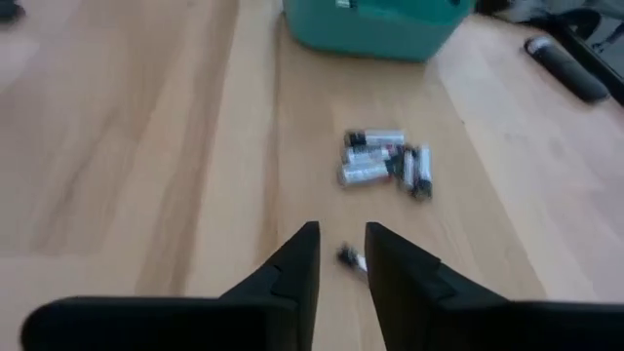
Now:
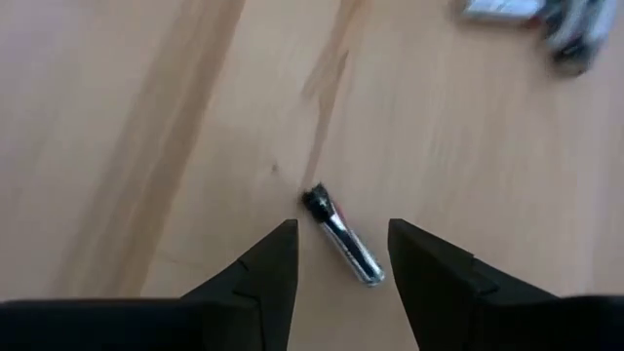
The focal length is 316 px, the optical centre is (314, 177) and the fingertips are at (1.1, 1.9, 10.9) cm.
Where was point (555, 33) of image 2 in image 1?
[404, 179]
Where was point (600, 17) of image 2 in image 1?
[423, 163]
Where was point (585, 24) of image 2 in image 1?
[417, 169]
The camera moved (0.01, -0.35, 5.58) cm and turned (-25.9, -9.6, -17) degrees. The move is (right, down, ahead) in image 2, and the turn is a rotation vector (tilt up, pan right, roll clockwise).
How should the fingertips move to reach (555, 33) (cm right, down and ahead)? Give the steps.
Same point in image 1: (404, 179)
Lens distortion: small
Corrected for the turn = (404, 179) rotated by (25.9, 9.6, 17) degrees = (494, 64)
Disparity in x = 494 − 555 = -61 px
Pixels from centre = 494 − 314 = 180 px
Depth = (focal length × move right − pixels from centre × move ahead) / disparity = (316 × 0.01 − 180 × 5.58) / (-61) = (3.16 − 1004.4) / (-61) = -1001.24 / (-61) = 16.4 cm
Right of the camera ≈ 12.7 cm
Down from the camera ≈ -7.5 cm
From the fingertips = (right, down, depth) − fingertips = (12.7, -7.5, 16.4) − (1.1, 1.9, 10.9) = (11.6, -9.4, 5.5) cm
Would closing now pinch that exact spot? no
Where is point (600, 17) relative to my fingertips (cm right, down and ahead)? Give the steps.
Same point in image 1: (423, 163)
Lens distortion: small
Corrected for the turn = (423, 163) rotated by (25.9, 9.6, 17) degrees = (526, 51)
Disparity in x = 526 − 600 = -74 px
Pixels from centre = 526 − 314 = 212 px
Depth = (focal length × move right − pixels from centre × move ahead) / disparity = (316 × 0.01 − 212 × 5.58) / (-74) = (3.16 − 1182.96) / (-74) = -1179.8 / (-74) = 15.9 cm
Right of the camera ≈ 14.5 cm
Down from the camera ≈ -8.2 cm
From the fingertips = (right, down, depth) − fingertips = (14.5, -8.2, 15.9) − (1.1, 1.9, 10.9) = (13.4, -10.1, 5.0) cm
Would closing now pinch that exact spot? no
